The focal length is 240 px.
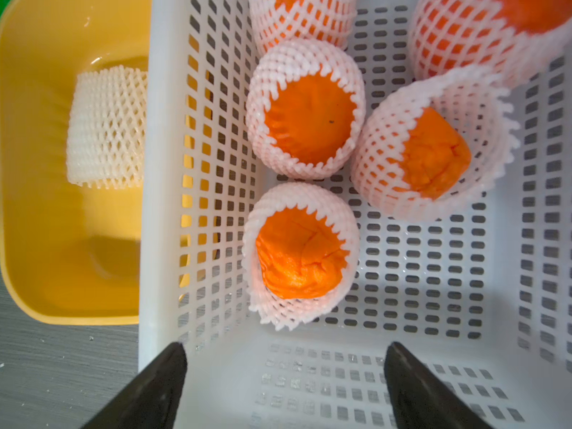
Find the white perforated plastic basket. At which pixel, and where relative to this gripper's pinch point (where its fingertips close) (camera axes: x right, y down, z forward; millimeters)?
[552, 259], offset (174, -24, 61)

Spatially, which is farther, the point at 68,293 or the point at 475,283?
the point at 68,293

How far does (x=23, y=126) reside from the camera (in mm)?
201

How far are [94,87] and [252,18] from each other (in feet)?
0.529

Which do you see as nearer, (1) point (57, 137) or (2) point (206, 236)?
(2) point (206, 236)

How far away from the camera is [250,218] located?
14.4 cm

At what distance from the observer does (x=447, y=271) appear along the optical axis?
0.190 m

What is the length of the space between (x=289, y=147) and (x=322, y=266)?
0.221ft

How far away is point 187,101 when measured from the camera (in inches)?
5.17

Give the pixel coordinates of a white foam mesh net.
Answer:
(303,193)

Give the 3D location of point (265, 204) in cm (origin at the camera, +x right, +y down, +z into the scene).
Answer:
(-1.2, -0.5, 14.0)

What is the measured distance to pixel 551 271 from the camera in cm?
15.9

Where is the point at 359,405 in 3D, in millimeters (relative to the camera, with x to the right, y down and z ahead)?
(47, 115, 153)

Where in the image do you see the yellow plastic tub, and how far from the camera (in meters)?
(51, 259), 0.210 meters

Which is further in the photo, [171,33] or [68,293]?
[68,293]

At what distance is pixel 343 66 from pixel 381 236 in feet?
0.407

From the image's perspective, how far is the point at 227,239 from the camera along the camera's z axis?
17.3 centimetres

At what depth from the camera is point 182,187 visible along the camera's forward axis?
13.0cm

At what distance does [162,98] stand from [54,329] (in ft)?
0.940

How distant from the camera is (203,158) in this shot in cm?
14.3
